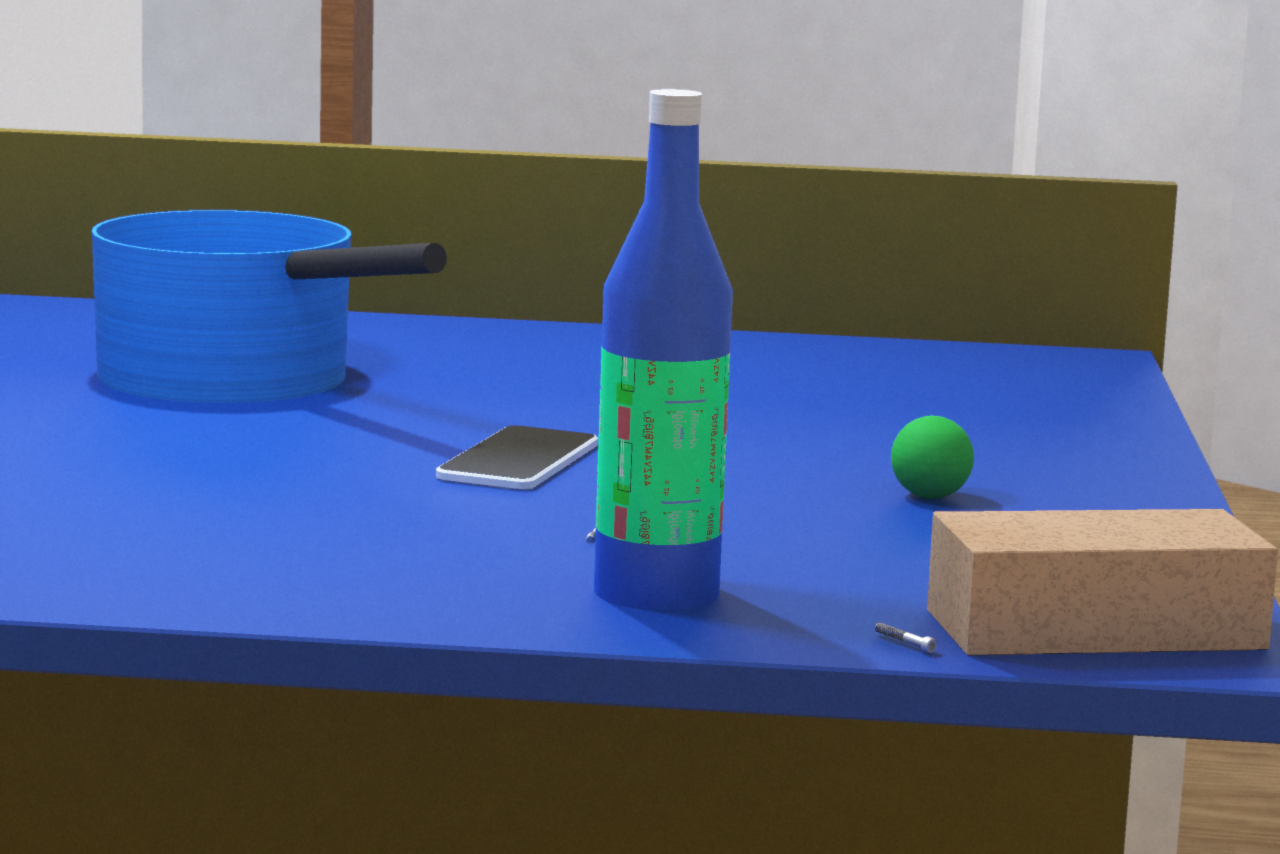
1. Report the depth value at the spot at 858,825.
259 cm
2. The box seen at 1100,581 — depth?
162 cm
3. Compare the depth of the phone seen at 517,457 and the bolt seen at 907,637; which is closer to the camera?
the bolt
